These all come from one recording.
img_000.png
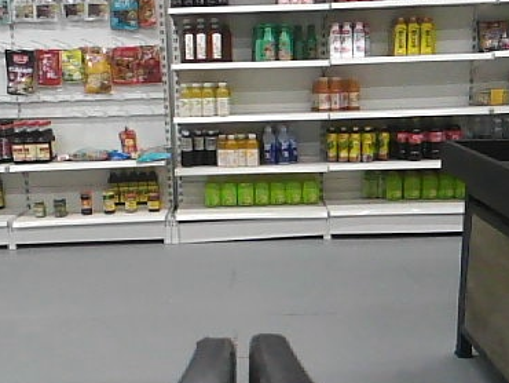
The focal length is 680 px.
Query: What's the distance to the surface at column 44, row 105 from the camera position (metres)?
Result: 4.08 m
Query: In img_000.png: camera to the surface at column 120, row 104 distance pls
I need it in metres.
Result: 4.09 m
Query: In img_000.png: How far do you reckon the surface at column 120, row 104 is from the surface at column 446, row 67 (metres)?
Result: 1.94 m
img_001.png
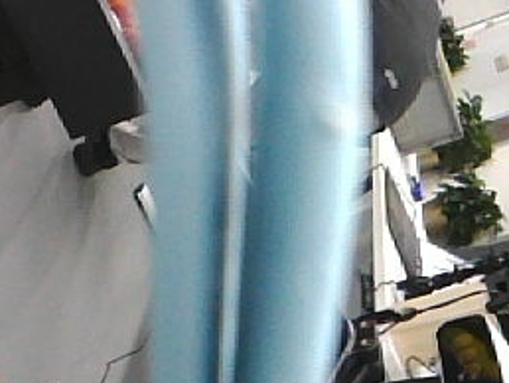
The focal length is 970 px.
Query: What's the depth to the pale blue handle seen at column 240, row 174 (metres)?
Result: 0.07 m
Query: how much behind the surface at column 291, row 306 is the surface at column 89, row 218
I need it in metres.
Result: 2.65 m
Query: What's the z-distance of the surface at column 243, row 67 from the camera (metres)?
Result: 0.06 m
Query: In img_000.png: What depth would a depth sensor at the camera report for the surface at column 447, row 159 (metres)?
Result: 2.20 m
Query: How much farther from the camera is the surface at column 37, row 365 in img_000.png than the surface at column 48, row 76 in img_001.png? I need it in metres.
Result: 1.21 m
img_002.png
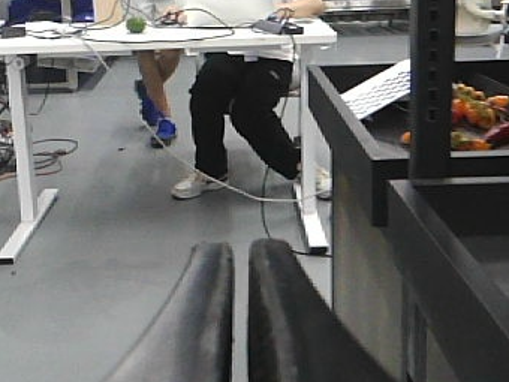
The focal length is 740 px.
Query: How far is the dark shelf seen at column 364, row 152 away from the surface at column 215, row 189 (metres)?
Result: 2.08 m
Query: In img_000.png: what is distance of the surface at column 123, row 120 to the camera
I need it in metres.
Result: 4.12 m
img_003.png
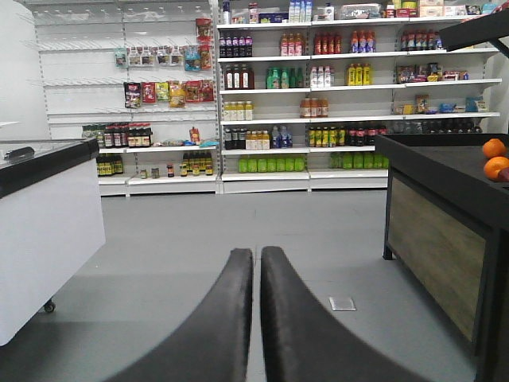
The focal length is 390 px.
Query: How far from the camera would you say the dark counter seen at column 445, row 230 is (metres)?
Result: 1.56 m
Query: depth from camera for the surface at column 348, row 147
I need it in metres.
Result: 3.89 m
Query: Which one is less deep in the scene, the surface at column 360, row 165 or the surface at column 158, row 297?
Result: the surface at column 158, row 297
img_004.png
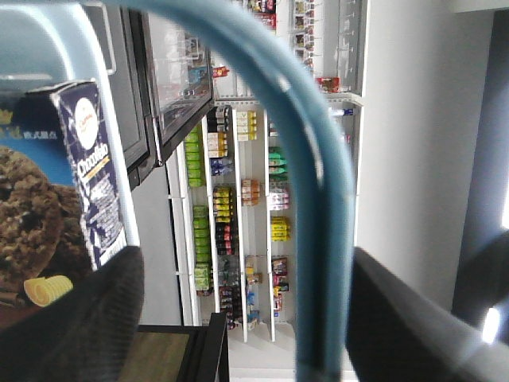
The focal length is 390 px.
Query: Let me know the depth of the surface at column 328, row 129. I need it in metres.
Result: 0.08 m
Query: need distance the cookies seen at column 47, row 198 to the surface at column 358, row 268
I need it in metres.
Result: 0.14 m
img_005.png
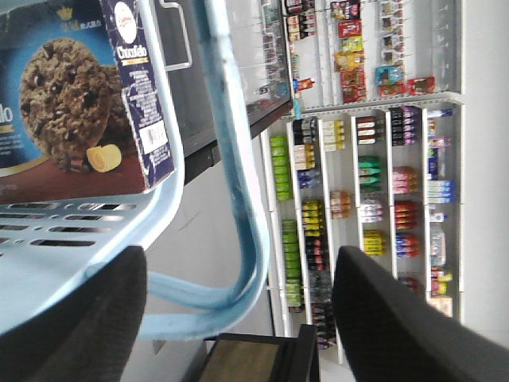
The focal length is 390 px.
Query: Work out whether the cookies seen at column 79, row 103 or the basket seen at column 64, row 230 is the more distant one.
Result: the basket
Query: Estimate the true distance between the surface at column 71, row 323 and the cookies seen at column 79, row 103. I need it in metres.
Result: 0.20 m
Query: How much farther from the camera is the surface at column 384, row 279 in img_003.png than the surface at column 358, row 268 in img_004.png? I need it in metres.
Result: 2.02 m
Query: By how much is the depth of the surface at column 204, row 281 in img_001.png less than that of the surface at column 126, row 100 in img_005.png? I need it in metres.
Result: 0.17 m
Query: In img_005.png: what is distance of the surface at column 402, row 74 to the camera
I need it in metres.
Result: 3.69 m
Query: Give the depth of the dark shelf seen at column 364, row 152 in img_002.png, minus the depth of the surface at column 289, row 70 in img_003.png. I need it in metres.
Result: -2.83 m
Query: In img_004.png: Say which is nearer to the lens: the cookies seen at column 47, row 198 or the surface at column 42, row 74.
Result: the cookies seen at column 47, row 198
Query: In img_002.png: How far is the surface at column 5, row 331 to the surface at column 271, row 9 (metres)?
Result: 1.31 m
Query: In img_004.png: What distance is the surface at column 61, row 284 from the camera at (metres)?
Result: 0.19 m
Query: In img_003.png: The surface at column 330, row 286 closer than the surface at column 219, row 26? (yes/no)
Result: yes
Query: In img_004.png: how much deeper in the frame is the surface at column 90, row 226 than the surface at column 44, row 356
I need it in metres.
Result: 0.12 m
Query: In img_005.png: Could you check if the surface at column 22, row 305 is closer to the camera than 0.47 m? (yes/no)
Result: yes
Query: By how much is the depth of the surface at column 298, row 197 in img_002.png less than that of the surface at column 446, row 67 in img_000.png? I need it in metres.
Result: 1.13 m
